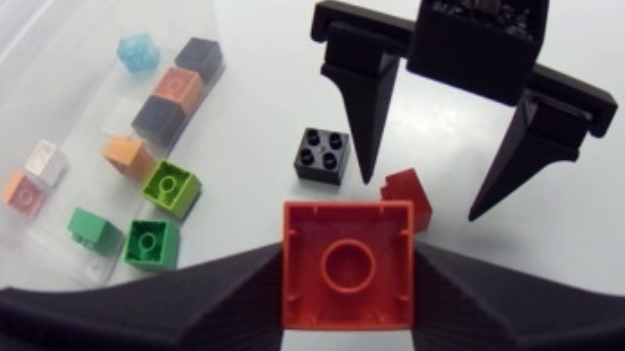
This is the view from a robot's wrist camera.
Which object has the greater depth, the black brick at (319, 157) or point (595, 132)?
The black brick at (319, 157) is the farther one.
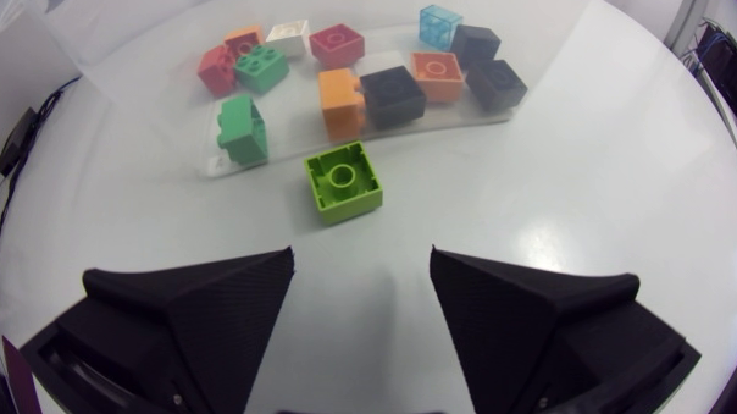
Which object has the greater depth, point (454, 193) or point (253, 318)?
Point (454, 193) is the farther one.
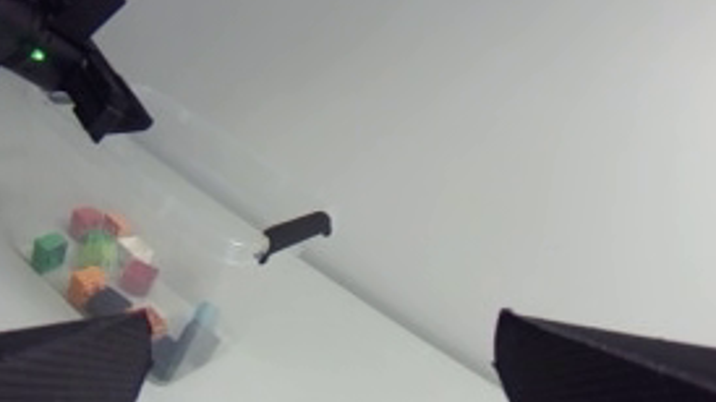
Which object has the greater depth, the bricks at (116, 270) or point (158, 165)?
Point (158, 165) is the farther one.
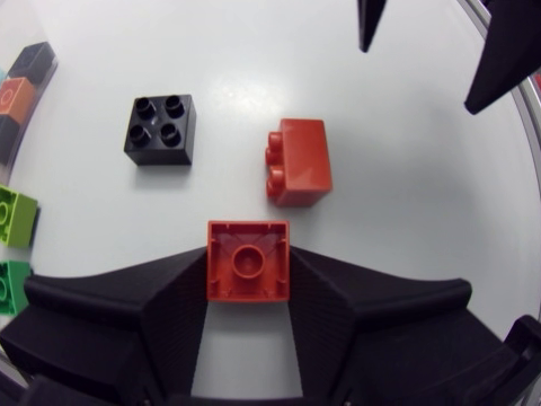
Which object has the greater depth, point (418, 213) or the red brick at (248, 259)?
Point (418, 213) is the farther one.
